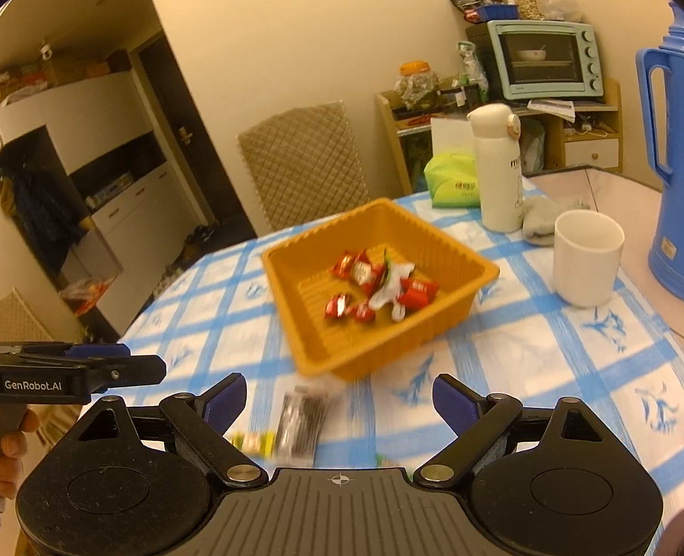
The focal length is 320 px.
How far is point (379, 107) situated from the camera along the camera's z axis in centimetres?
118.5

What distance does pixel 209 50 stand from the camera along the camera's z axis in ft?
3.631

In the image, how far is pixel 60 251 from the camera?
1704 millimetres

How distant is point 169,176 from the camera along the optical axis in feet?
9.305

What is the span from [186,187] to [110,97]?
126.8 cm

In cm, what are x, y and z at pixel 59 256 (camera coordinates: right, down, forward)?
(-200.4, -19.1, 169.7)

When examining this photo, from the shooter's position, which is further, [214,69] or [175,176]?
[175,176]

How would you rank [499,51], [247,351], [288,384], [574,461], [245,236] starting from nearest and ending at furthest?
[574,461]
[288,384]
[247,351]
[499,51]
[245,236]

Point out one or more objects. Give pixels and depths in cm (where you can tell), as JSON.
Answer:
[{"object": "blue thermos jug", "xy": [670, 161]}, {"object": "white cup", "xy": [587, 254], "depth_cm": 25.8}, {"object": "white flask", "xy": [499, 166], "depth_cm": 40.2}, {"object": "dark snack packet", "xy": [303, 417], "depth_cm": 29.4}, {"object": "orange plastic tray", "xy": [446, 240], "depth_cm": 37.4}]

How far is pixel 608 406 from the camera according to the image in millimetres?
208

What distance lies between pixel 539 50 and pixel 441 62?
0.430 m

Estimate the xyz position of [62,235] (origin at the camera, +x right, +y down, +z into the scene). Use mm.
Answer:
(-1971, -339, 1692)

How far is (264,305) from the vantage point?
0.504 meters

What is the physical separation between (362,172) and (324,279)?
0.829 metres

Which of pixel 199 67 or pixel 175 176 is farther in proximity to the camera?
pixel 175 176

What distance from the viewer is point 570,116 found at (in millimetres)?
771

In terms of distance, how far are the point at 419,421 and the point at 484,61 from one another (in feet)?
4.066

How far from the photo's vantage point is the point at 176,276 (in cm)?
254.3
